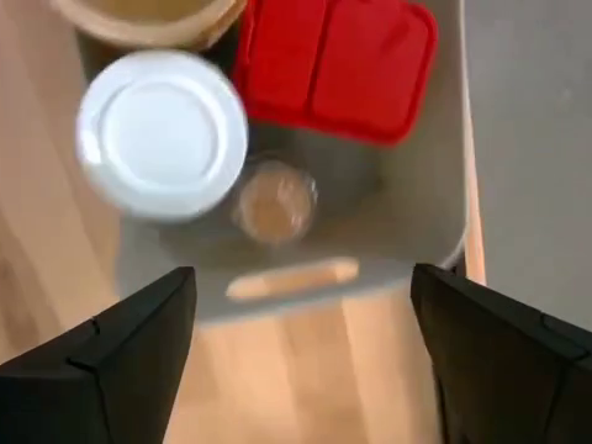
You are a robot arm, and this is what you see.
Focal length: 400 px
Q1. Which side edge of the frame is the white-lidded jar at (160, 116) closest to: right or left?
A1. left

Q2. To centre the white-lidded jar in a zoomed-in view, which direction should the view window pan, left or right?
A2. left

